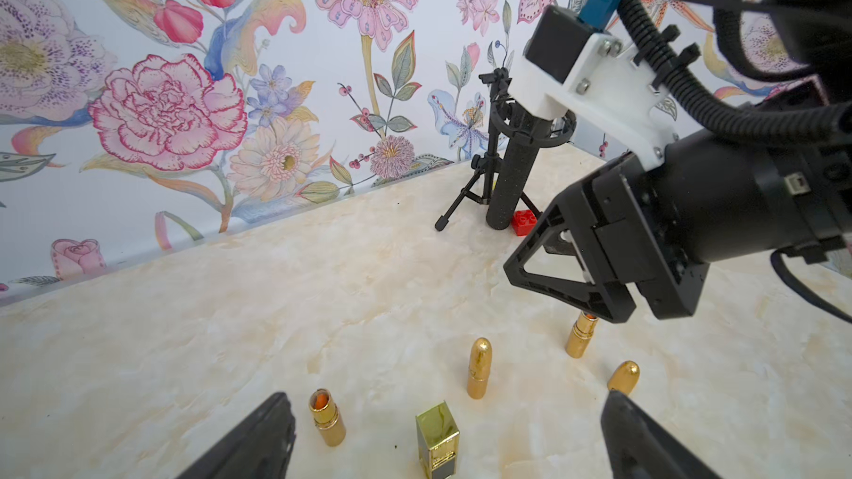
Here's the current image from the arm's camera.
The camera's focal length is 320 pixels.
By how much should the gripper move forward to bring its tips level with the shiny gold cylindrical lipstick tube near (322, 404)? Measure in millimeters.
approx. 97 mm

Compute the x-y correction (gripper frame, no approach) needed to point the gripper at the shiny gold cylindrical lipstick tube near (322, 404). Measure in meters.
0.096 m to the left, then 0.130 m down

